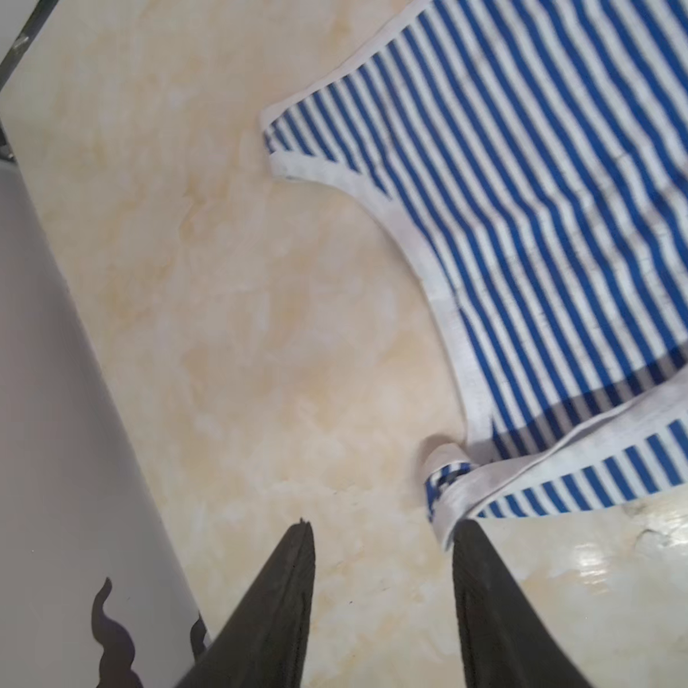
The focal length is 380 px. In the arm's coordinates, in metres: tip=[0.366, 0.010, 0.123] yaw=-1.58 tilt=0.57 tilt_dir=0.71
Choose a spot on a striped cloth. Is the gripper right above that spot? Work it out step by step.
Striped cloth: at (539, 137)
Spot straight below the gripper: (461, 422)
Offset right in the picture ≈ 0.036 m
Offset up in the picture ≈ 0.130 m
Picture right, in the arm's axes = (cos(yaw), sin(yaw)) = (cos(-1.58), sin(-1.58)) = (-0.009, -1.000)
Picture up, in the arm's axes = (-sin(yaw), cos(yaw)) = (1.000, -0.009)
Move = offset right * picture right + offset up * picture up = 0.036 * (-0.009, -1.000) + 0.130 * (1.000, -0.009) = (0.130, -0.037) m
New position = tip + move = (0.366, 0.010) + (0.130, -0.037) = (0.496, -0.027) m
Length of the move = sqrt(0.130^2 + (-0.037)^2) = 0.135 m
Lined up (within 0.02 m)? 0.135 >= 0.02, so no
